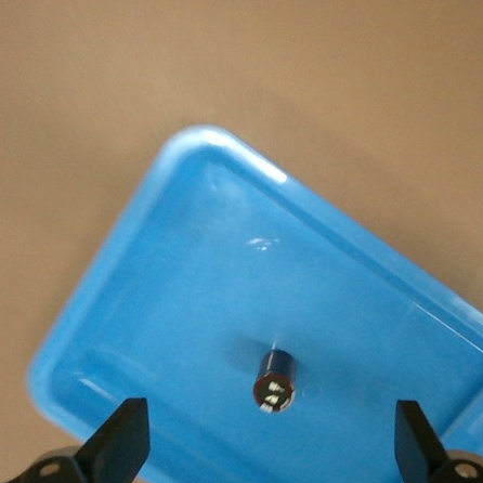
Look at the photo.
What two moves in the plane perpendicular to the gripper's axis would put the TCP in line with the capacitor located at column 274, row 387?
Left: 0.007 m, then down: 0.036 m
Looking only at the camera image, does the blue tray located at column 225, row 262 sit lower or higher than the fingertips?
Higher
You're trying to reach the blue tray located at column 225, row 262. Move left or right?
Left
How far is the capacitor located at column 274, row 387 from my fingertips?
0.135 m
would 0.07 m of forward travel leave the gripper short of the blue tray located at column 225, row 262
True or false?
True
